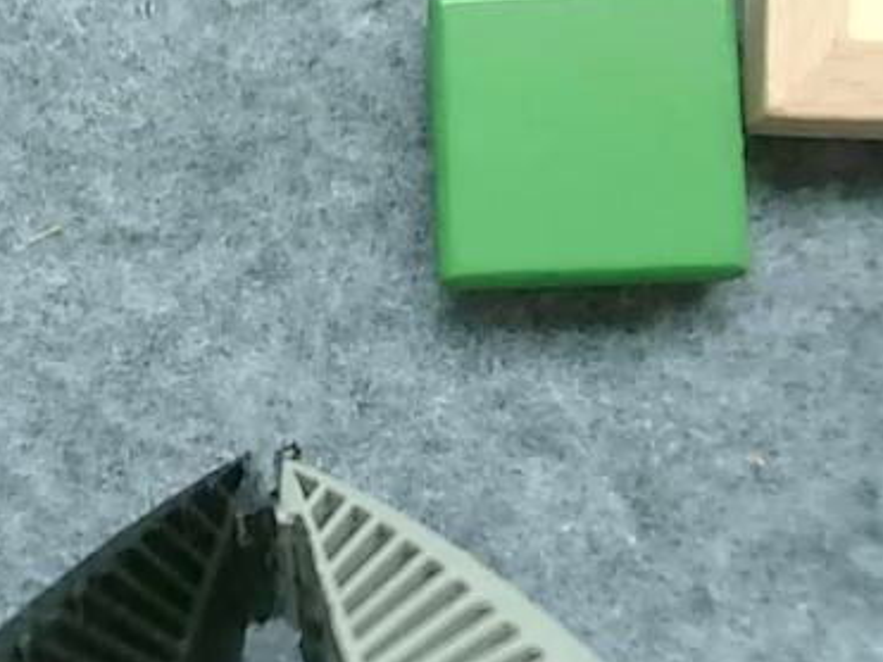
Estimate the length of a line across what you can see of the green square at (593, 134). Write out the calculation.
Real size ~ 3.4 cm
Edges: (437, 142), (739, 128)
Apparent size = sqrt((739 - 437)**2 + (142 - 128)**2) = 302 px
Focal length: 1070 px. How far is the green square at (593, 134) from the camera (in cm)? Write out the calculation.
Depth = focal length * real size / apparent size = 1070 * 3.4 / 302 = 12.0 cm
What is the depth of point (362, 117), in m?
0.136
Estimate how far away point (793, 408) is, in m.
0.130
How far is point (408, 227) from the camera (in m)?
0.135
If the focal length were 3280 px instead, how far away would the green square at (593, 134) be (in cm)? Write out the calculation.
Depth = focal length * real size / apparent size = 3280 * 3.4 / 302 = 36.9 cm
